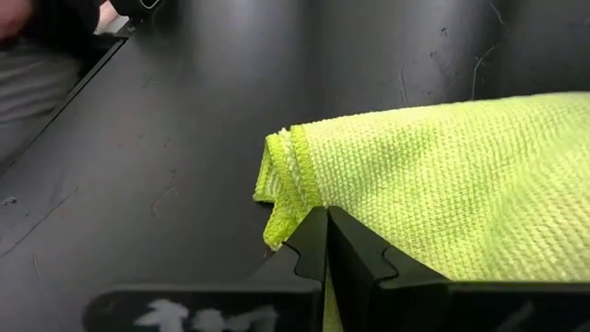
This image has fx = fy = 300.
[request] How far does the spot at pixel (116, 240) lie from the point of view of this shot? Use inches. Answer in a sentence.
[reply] Measured from the camera, the spot at pixel (116, 240) is 5.0 in away.
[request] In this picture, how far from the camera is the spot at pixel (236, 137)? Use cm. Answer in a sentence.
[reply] The camera sees the spot at pixel (236, 137) at a depth of 15.2 cm.
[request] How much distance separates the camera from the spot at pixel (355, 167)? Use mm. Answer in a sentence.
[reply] The spot at pixel (355, 167) has a depth from the camera of 110 mm.
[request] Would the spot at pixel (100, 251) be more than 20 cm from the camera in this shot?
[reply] No
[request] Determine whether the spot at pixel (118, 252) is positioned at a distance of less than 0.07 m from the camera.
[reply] No
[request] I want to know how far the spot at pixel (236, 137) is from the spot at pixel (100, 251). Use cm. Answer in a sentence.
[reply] The 3D distance between the spot at pixel (236, 137) and the spot at pixel (100, 251) comes to 7.8 cm.
